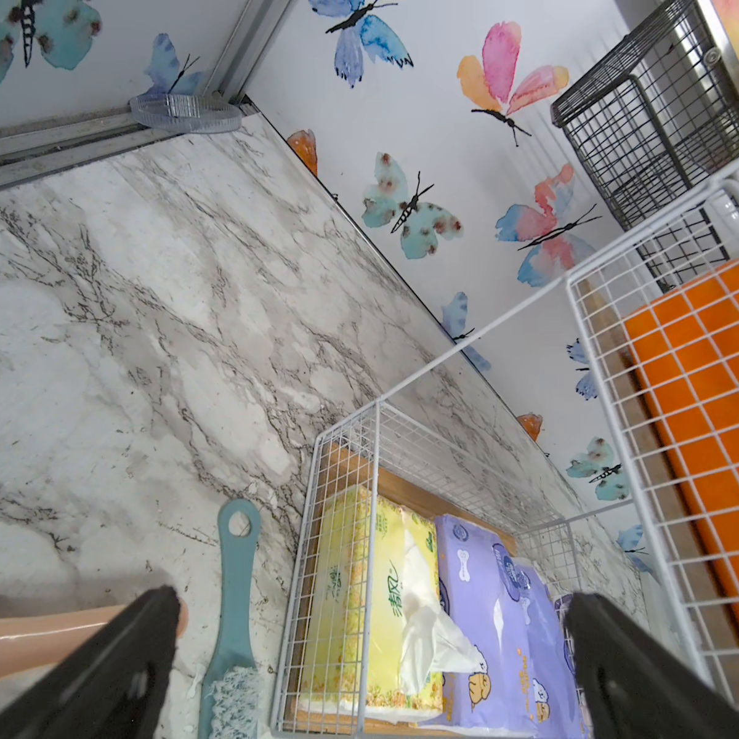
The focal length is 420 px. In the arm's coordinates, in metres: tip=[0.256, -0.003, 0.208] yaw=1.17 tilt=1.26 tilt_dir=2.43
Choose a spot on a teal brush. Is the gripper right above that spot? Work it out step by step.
Teal brush: pixel (229, 706)
Going straight down, the gripper lands at: (105, 674)
Gap right in the image ≈ 0.064 m
Gap up in the image ≈ -0.011 m
Image right, in the arm's axes = (cos(yaw), sin(yaw)) = (cos(1.17), sin(1.17)) = (0.390, 0.921)
Image up, in the arm's axes = (-sin(yaw), cos(yaw)) = (-0.921, 0.390)
Move = gap right × image right + gap up × image up = 0.064 × (0.390, 0.921) + (-0.011) × (-0.921, 0.390) = (0.035, 0.055) m
New position = tip + move = (0.256, -0.003) + (0.035, 0.055) = (0.291, 0.052) m
Length of the move = √(0.035² + 0.055²) = 0.065 m
Lined up (within 0.02 m)? 0.065 ≥ 0.02, so no
